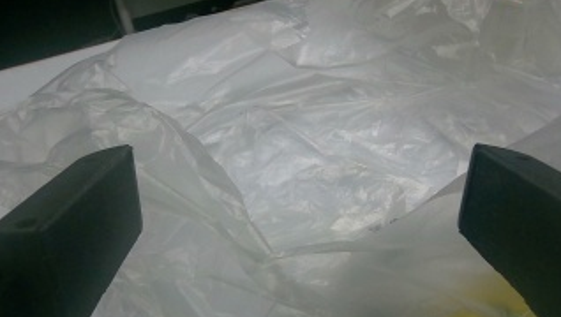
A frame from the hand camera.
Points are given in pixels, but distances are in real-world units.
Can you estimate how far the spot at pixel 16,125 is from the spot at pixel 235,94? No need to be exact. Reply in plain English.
I'd say 18 centimeters.
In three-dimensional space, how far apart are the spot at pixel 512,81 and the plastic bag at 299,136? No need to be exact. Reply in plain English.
Close to 16 centimeters.
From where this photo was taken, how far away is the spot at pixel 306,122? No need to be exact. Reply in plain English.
Around 30 centimeters.
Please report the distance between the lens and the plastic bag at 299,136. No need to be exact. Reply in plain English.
The plastic bag at 299,136 sits about 29 centimeters away.
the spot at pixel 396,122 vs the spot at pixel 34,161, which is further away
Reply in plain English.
Probably the spot at pixel 396,122.
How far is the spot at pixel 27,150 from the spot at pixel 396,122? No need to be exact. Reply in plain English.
approx 24 centimeters
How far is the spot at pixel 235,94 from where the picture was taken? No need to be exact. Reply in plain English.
Looks like 31 centimeters.
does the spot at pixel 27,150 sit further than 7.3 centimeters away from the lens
yes
